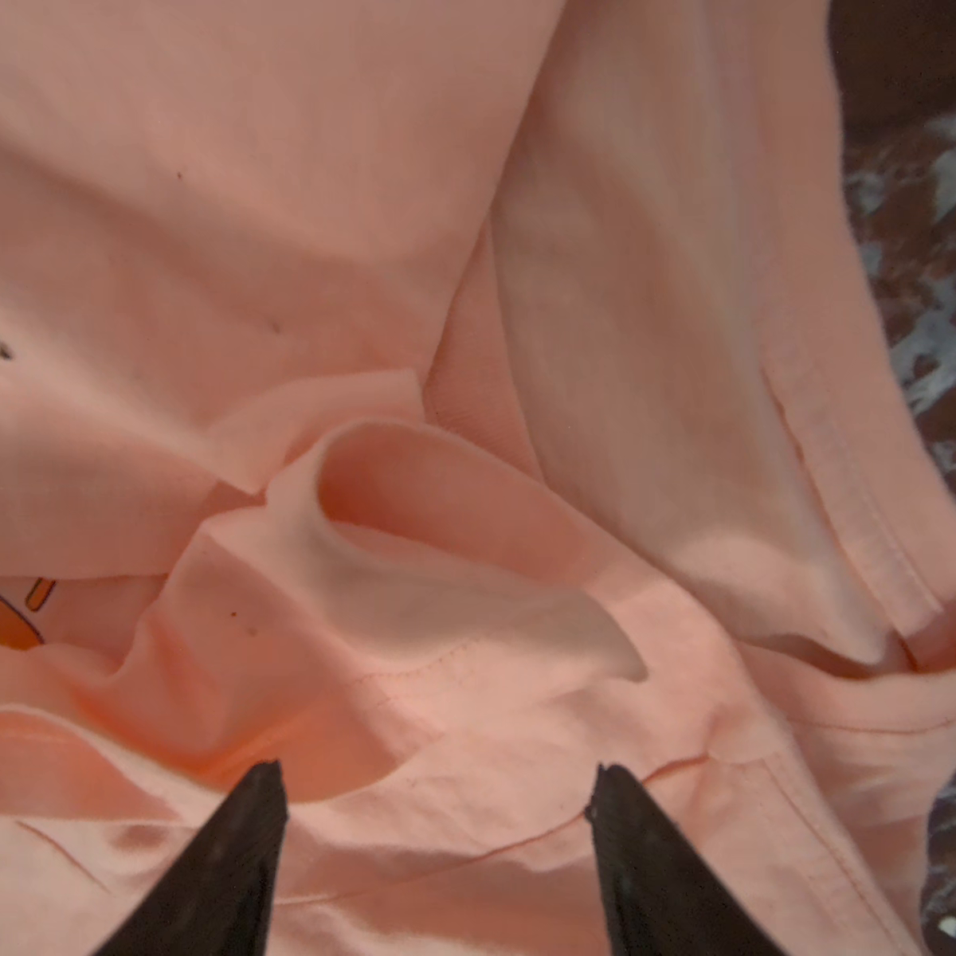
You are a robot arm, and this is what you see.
Can you confirm the jaws are lined up with the cloth at (x=363, y=320) to within 2 inches?
no

How far does the hand need to go straight ahead to be even with the cloth at (x=363, y=320)?
2.0 inches

